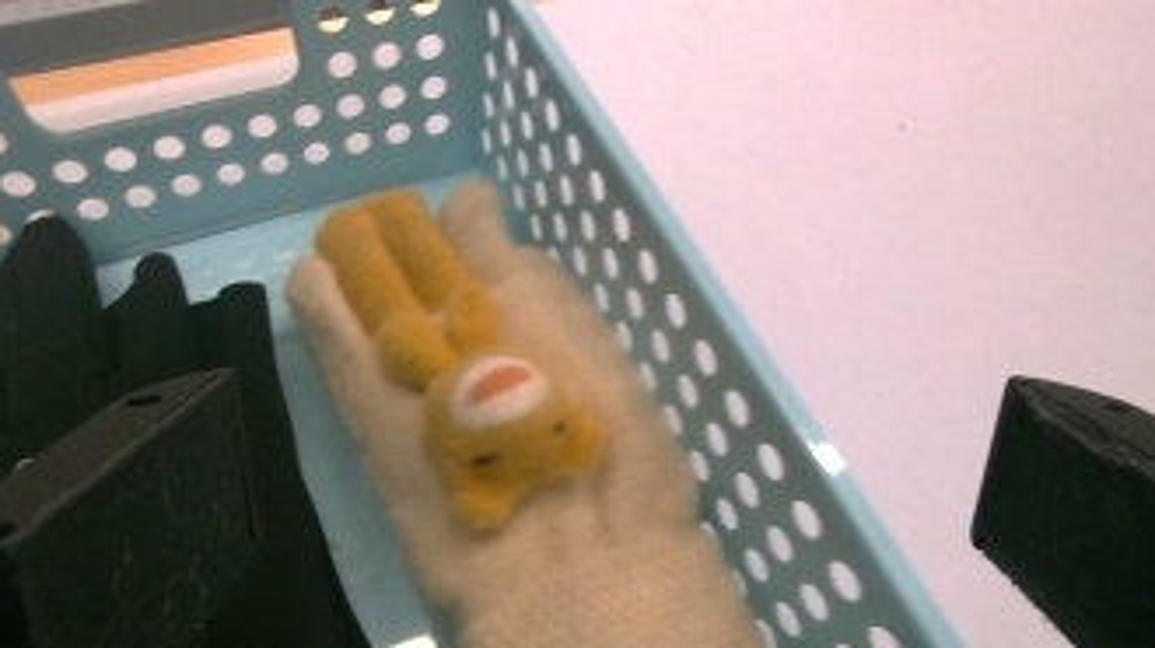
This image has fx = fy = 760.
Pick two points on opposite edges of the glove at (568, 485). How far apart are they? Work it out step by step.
Actual size ≈ 7.3 cm
Edge pixels: (410, 557), (672, 439)
Apparent size = sqrt((672 - 410)^2 + (557 - 439)^2) = 287 px
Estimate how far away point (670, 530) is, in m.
0.188
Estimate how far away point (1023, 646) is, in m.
0.230
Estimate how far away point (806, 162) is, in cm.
32.2
